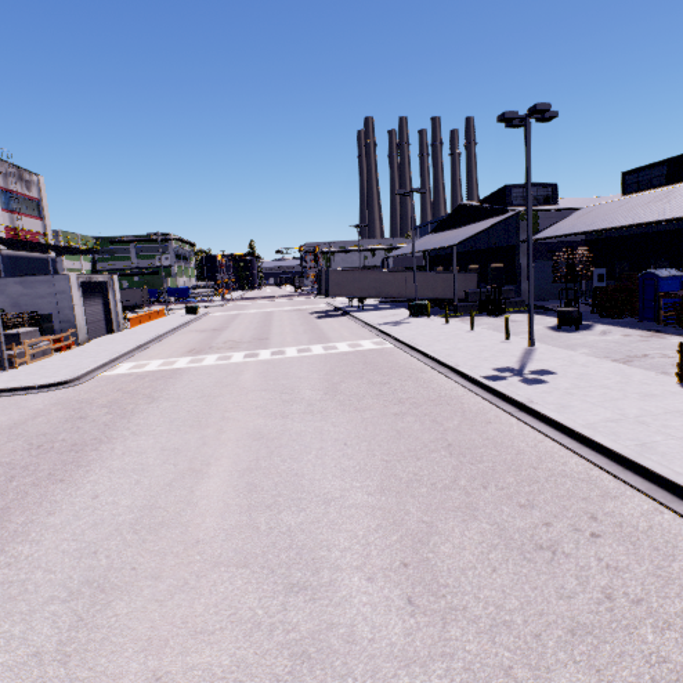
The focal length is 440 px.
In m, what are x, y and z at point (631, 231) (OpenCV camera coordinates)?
(21.66, -8.21, 31.55)

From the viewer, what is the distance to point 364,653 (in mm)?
4907

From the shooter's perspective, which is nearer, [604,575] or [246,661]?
[246,661]

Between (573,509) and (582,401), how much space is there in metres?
5.22

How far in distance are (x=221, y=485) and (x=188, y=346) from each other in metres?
21.5

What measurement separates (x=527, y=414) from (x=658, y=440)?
3.14 metres

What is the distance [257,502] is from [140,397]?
1036cm

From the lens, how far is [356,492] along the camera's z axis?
8.37m

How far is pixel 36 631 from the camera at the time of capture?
5.75 m

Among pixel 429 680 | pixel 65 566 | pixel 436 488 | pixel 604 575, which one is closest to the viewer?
pixel 429 680

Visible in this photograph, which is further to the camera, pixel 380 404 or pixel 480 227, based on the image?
pixel 480 227

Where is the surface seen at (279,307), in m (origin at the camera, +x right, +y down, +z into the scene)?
(-7.95, -4.54, 58.81)

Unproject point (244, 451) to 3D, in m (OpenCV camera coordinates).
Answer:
(-2.30, 2.62, 10.85)

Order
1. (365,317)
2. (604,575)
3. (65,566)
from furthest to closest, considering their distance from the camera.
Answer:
1. (365,317)
2. (65,566)
3. (604,575)

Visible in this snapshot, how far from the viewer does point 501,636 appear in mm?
4916

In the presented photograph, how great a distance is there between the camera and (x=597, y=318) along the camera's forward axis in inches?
1069

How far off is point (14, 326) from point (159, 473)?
83.6ft

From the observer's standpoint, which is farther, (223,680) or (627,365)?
(627,365)

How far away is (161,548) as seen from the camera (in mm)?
7227

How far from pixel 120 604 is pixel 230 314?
48558 mm

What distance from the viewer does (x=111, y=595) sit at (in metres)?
6.26

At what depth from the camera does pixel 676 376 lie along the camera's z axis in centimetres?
1244

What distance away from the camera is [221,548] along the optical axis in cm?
706
